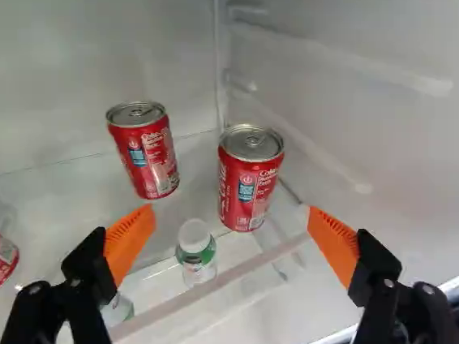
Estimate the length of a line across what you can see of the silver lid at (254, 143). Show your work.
Physical size ≈ 5.3 cm
Edge pixels: (220, 143), (283, 143)
Size in the image = 283 − 220 = 63 px
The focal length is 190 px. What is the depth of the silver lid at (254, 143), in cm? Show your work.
Depth = focal length × physical size / size in the image = 190 × 5.3 / 63 = 16.0 cm
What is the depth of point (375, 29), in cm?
12.5
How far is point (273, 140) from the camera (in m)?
0.16
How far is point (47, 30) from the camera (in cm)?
21.1
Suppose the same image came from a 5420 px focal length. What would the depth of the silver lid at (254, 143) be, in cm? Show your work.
Depth = focal length × physical size / size in the image = 5420 × 5.3 / 63 = 456.0 cm
